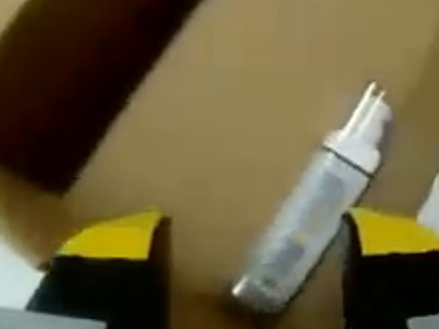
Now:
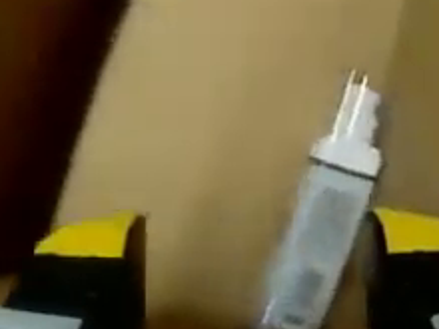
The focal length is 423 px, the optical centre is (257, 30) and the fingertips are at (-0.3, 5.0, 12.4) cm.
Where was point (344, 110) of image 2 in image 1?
[358, 113]
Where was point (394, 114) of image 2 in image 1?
[400, 127]
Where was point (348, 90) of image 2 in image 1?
[365, 98]
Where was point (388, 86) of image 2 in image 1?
[402, 107]
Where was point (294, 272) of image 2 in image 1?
[282, 241]
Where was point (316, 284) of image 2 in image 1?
[298, 254]
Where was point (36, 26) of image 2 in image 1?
out of view
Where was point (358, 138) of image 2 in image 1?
[365, 139]
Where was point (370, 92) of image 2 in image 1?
[383, 105]
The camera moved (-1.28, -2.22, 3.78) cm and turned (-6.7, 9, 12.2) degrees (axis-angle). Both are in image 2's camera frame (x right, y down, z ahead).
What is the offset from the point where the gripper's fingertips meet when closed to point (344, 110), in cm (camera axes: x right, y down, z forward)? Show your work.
In image 1: (358, 113)
Lens distortion: small
Without the rotation = (358, 113) rotated by (6.7, -9, -12.2) degrees = (299, 46)
Shift in y = 46 - 110 = -64 px
Pixels from centre = 46 - 30 = 16 px
Depth = (focal length * move down - pixels from centre * move ahead) / shift = (423 * (-2.22) - 16 * 3.78) / (-64) = (-939.06 - 60.48) / (-64) = -999.54 / (-64) = 15.6 cm
Right of the camera ~ 3.3 cm
Down from the camera ~ 3.1 cm
From the fingertips = (right, down, depth) - fingertips = (3.3, 3.1, 15.6) - (-0.3, 5.0, 12.4) = (3.6, -1.9, 3.2) cm
Between the fingers? no
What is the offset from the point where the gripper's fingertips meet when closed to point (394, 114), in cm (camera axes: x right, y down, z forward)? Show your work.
In image 1: (400, 127)
Lens distortion: large, but it mostly cancels out here
Without the rotation = (400, 127) rotated by (6.7, -9, -12.2) degrees = (339, 50)
Shift in y = 50 - 114 = -64 px
Pixels from centre = 50 - 30 = 20 px
Depth = (focal length * move down - pixels from centre * move ahead) / shift = (423 * (-2.22) - 20 * 3.78) / (-64) = (-939.06 - 75.6) / (-64) = -1014.66 / (-64) = 15.9 cm
Right of the camera ~ 5.4 cm
Down from the camera ~ 3.3 cm
From the fingertips = (right, down, depth) - fingertips = (5.4, 3.3, 15.9) - (-0.3, 5.0, 12.4) = (5.7, -1.7, 3.5) cm
Between the fingers? no
